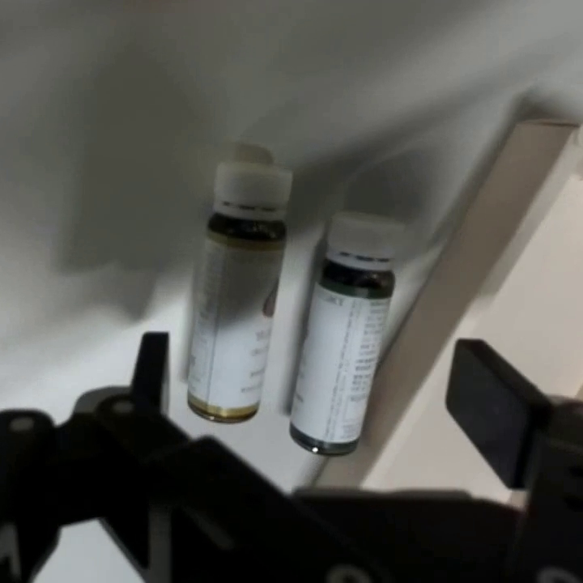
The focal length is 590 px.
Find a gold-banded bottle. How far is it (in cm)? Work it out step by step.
Position in the image: (236, 312)
Opposite edges: (213, 420), (258, 146)
Span in the image = sqrt((258 - 213)^2 + (420 - 146)^2) = 278 px
Physical span ≈ 8.5 cm
Distance = focal length * physical span / span in the image = 590 * 8.5 / 278 = 18.0 cm
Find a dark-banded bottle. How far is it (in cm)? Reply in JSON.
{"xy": [339, 356], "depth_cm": 18.1}
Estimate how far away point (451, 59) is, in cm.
18.1
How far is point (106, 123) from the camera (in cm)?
16.8
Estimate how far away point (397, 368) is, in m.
0.199
